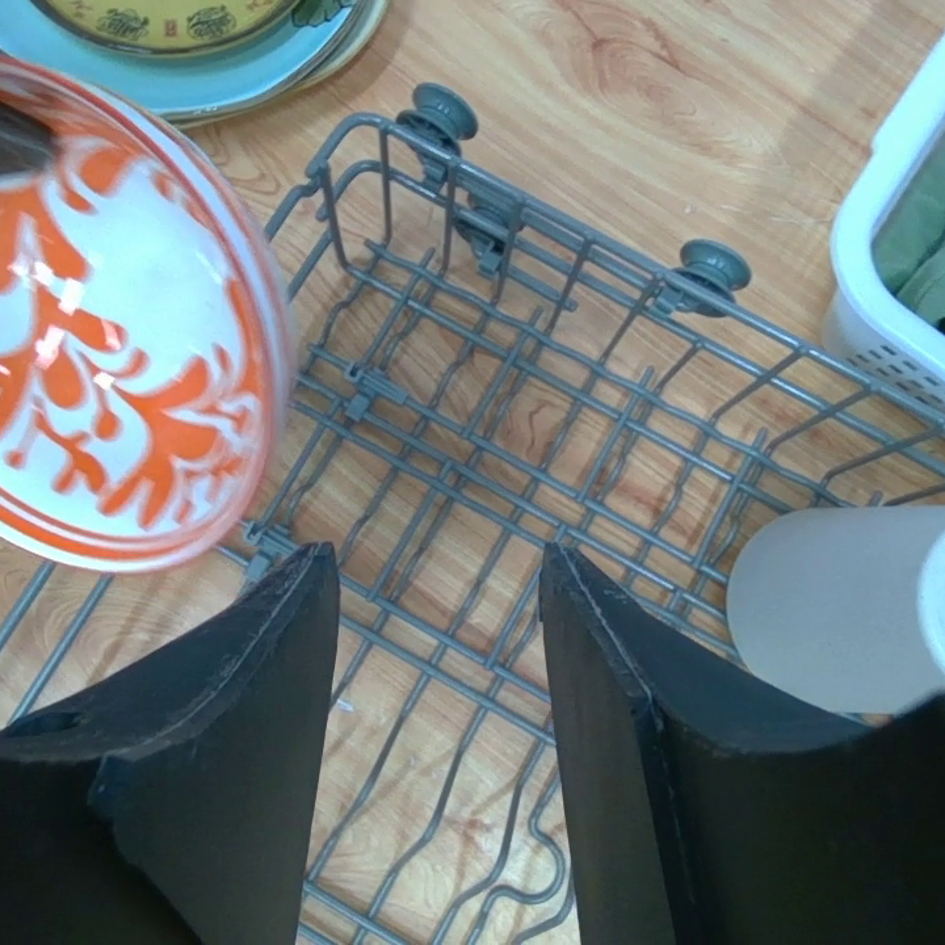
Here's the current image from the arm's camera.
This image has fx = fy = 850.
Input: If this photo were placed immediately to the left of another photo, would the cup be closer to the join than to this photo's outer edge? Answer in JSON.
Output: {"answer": "yes"}
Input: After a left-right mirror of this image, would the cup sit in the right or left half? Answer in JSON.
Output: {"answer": "left"}
